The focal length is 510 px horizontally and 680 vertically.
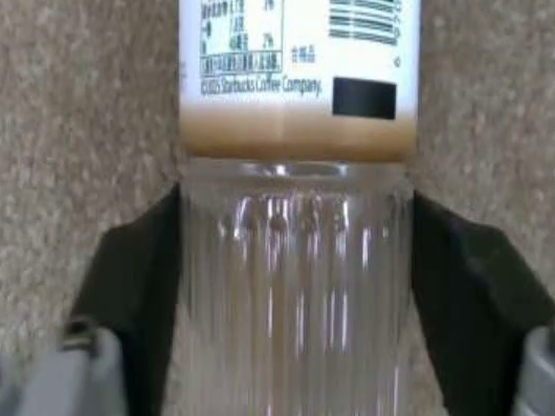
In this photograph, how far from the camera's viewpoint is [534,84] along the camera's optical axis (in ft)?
0.544

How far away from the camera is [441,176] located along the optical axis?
0.160m

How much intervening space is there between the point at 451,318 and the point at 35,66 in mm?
122

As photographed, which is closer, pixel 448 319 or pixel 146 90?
pixel 448 319

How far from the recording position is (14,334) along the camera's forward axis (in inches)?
5.85

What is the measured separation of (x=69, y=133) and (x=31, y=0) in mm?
30

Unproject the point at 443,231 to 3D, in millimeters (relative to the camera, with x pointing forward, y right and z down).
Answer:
(109, 35, 4)

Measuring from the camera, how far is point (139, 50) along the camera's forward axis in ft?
0.491

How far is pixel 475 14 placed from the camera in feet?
0.532

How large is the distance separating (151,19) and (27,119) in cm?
4.2

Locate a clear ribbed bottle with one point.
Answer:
(295,290)

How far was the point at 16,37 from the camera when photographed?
0.143 m

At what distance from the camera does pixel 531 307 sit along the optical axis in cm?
8.8

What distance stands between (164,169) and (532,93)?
0.117 metres

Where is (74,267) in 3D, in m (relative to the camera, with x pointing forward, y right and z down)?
(0.151, -0.061, 0.014)

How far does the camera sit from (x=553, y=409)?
0.080 metres

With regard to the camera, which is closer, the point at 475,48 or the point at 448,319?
the point at 448,319
